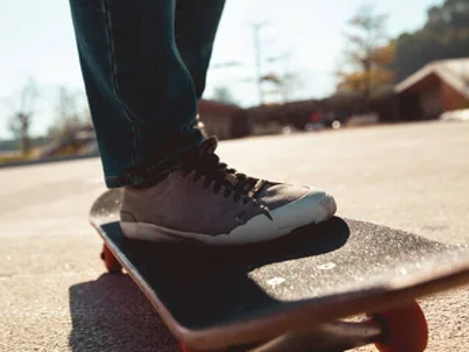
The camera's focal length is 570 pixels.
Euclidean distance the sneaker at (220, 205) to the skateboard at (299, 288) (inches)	7.9
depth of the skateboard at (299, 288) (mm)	502
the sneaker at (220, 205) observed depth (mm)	684
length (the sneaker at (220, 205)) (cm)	26.1
